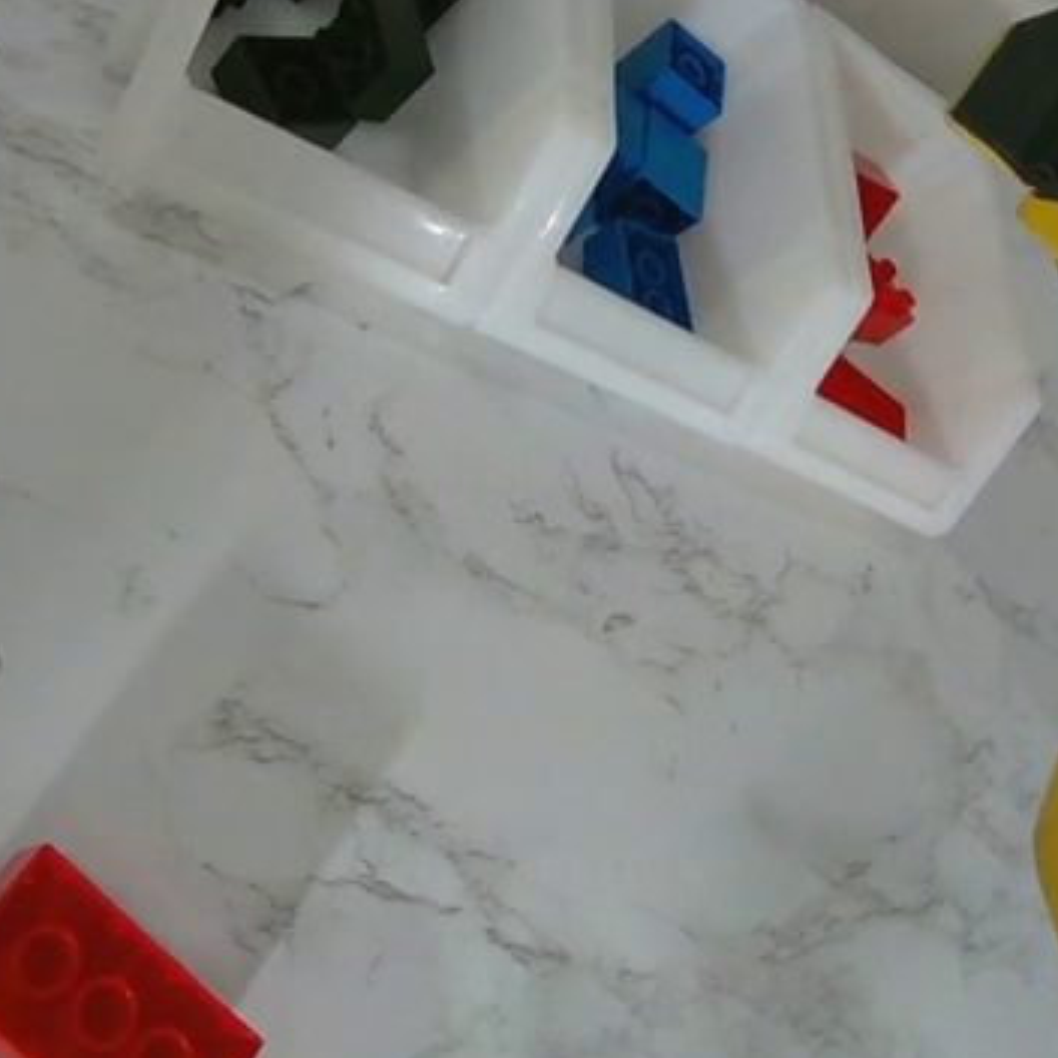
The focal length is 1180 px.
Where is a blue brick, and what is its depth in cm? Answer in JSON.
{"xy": [668, 67], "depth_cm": 44.9}
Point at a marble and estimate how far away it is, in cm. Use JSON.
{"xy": [575, 779], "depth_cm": 35.2}
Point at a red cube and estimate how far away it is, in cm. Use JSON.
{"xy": [49, 975], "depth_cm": 22.7}
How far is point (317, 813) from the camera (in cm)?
29.7
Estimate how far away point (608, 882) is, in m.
0.34
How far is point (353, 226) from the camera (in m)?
0.33
